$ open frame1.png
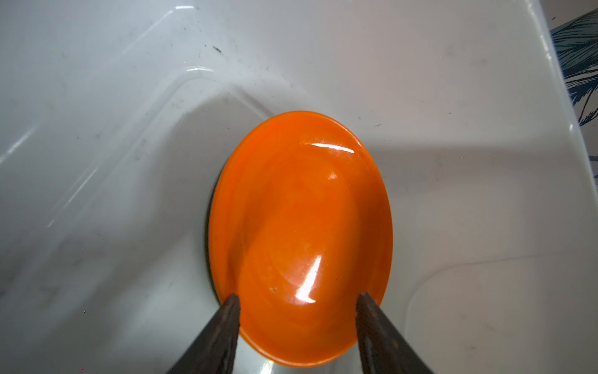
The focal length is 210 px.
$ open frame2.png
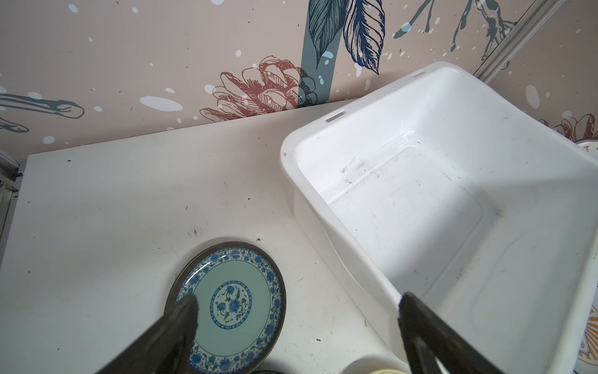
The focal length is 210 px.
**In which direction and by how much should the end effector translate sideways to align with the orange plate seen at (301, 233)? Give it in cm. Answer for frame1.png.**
0.4 cm to the right

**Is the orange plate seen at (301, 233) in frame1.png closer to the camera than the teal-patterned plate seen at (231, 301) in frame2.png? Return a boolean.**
true

